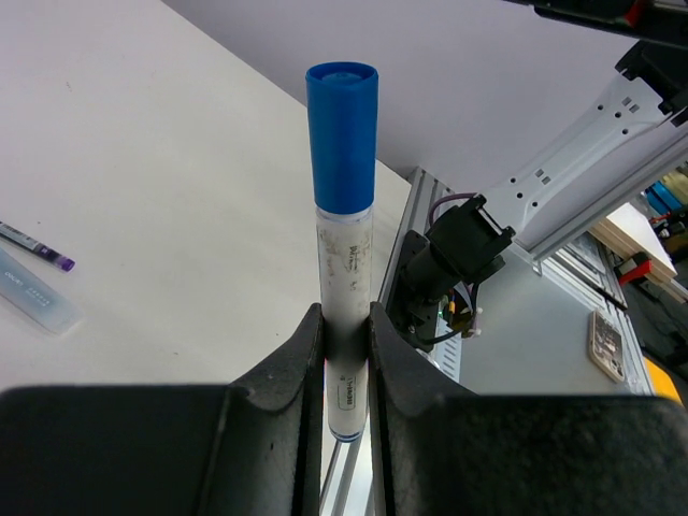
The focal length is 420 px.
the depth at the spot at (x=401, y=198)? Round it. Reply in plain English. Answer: That's 0.70 metres.
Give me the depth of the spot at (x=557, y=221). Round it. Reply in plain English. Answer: I'd estimate 0.80 metres.
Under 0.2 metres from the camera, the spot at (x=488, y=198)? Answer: No
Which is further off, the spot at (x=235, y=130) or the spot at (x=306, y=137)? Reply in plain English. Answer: The spot at (x=306, y=137), it's more distant.
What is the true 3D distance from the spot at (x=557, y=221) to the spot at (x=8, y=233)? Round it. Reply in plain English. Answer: About 0.81 metres, straight-line.
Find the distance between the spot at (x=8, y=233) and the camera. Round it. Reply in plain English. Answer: About 0.32 metres.
